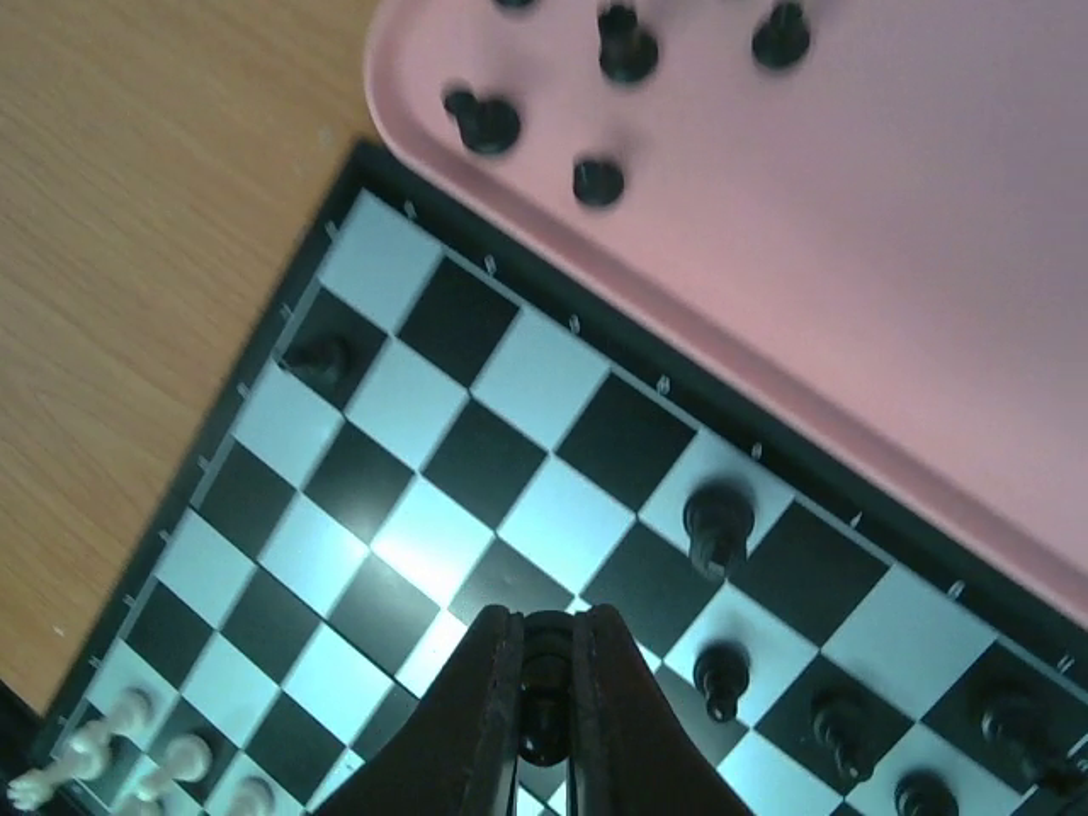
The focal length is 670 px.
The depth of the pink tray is 0.189 m.
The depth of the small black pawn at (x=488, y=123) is 0.200 m.
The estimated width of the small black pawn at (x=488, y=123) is 0.015 m.
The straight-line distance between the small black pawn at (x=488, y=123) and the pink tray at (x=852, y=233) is 0.111 m.
